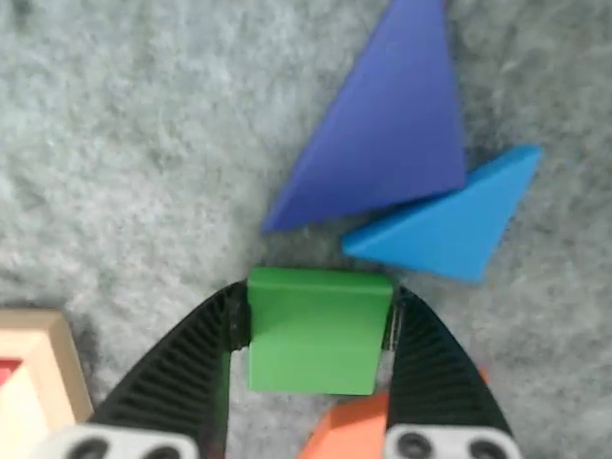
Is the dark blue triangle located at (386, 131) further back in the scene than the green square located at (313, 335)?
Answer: no
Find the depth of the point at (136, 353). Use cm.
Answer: 13.3 centimeters
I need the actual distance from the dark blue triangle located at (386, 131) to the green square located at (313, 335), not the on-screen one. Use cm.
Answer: 5.4 centimeters
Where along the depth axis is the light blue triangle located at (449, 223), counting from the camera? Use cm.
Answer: 10.1 centimeters
